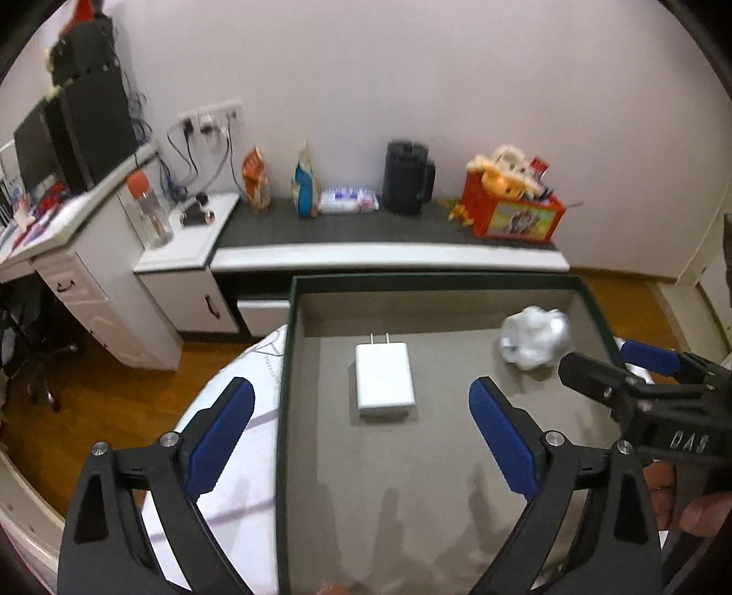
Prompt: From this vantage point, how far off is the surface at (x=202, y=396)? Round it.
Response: Approx. 0.21 m.

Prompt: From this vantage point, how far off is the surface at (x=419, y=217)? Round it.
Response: Approx. 0.90 m.

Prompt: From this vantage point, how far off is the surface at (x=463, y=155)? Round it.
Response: Approx. 0.86 m.

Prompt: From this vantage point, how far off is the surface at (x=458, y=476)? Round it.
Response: Approx. 0.16 m.

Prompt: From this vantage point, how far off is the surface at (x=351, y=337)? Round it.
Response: Approx. 0.24 m.

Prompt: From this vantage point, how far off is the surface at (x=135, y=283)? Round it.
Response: Approx. 0.71 m.

